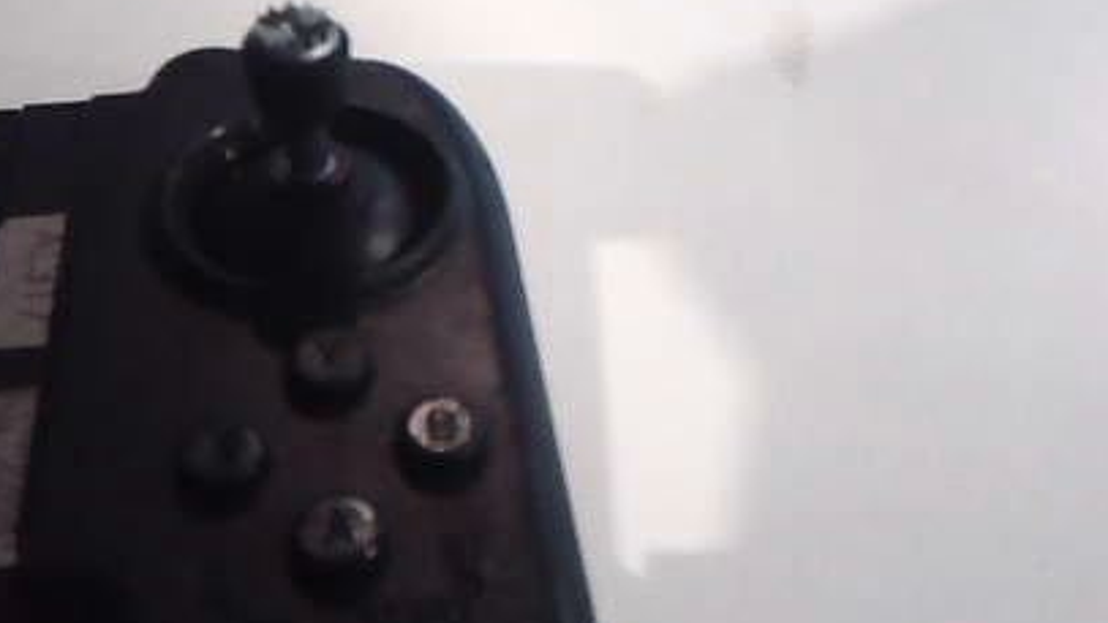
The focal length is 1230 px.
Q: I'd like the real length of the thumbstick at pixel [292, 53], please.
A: 1.7 centimetres
